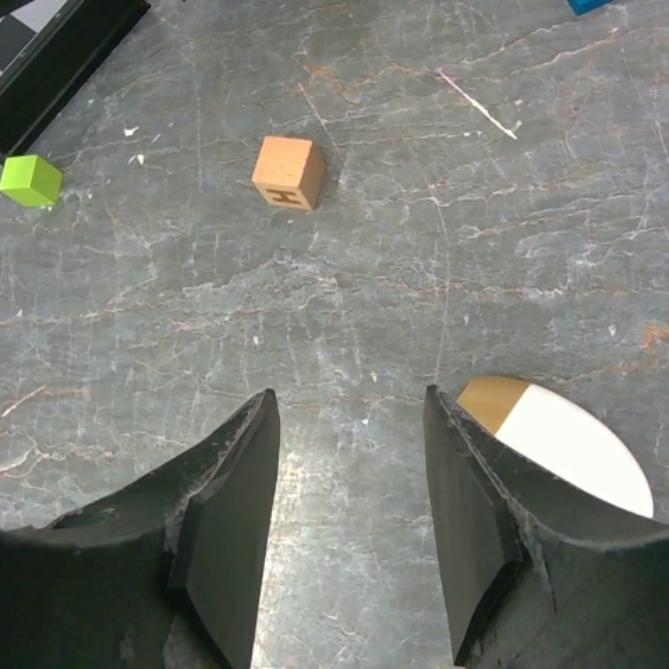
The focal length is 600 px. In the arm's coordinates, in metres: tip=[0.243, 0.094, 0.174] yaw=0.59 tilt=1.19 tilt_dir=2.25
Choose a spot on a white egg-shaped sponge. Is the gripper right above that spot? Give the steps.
White egg-shaped sponge: pixel (569, 443)
Where the gripper would land: (430, 462)
Gap right in the image ≈ 0.065 m
Gap up in the image ≈ 0.005 m
Image right, in the arm's axes = (cos(yaw), sin(yaw)) = (cos(0.59), sin(0.59)) = (0.831, 0.556)
Image up, in the arm's axes = (-sin(yaw), cos(yaw)) = (-0.556, 0.831)
Move = gap right × image right + gap up × image up = 0.065 × (0.831, 0.556) + 0.005 × (-0.556, 0.831) = (0.051, 0.040) m
Target = tip + move = (0.243, 0.094) + (0.051, 0.040) = (0.294, 0.134) m
Length of the move = √(0.051² + 0.040²) = 0.065 m
Lined up (within 0.02 m)? 0.065 ≥ 0.02, so no
